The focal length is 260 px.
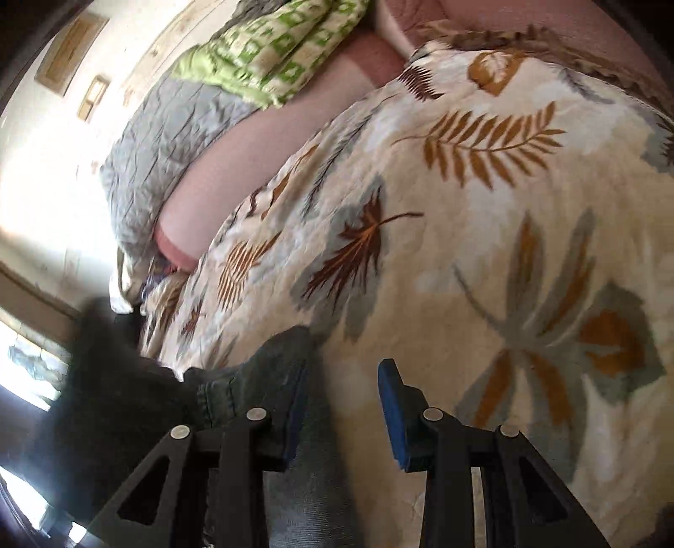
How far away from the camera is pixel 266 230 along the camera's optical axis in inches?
13.80

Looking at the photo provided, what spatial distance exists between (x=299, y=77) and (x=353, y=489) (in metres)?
0.557

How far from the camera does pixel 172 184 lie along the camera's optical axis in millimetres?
495

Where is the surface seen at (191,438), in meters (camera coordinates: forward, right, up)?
(0.062, -0.047, -0.044)

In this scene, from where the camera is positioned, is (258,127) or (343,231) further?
(258,127)

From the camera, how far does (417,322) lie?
0.161 metres

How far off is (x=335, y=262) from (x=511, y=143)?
7.89 inches

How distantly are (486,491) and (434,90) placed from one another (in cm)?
41.3

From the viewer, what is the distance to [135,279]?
62.9 centimetres

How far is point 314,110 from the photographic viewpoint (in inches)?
16.64

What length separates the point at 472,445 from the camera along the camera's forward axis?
0.062 m

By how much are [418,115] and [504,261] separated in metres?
0.230

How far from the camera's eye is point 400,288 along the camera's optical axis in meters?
0.180

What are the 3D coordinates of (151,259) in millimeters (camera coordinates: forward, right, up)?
(626, -578, 115)

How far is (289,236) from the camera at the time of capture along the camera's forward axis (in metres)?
0.319

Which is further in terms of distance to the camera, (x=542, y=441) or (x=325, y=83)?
(x=325, y=83)

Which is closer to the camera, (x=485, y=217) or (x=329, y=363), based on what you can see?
(x=485, y=217)
